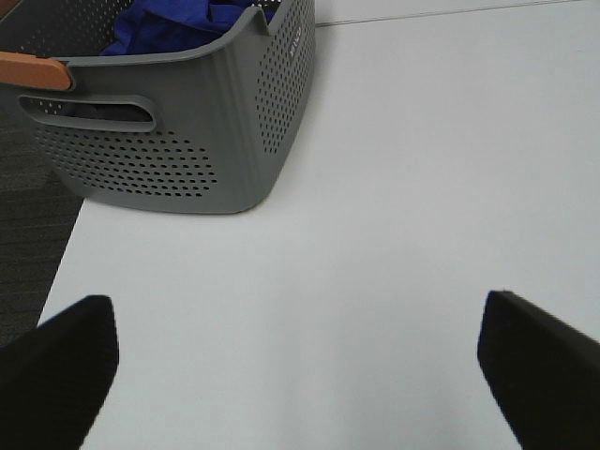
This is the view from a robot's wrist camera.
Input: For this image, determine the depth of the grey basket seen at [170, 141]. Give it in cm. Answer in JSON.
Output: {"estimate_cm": 39.1}
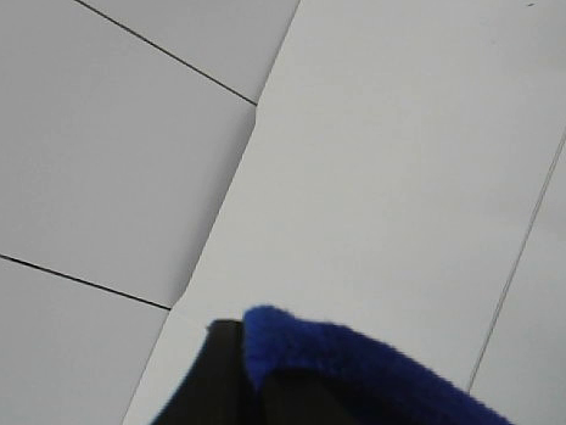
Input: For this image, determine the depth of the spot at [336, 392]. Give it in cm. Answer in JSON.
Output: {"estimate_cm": 10.5}
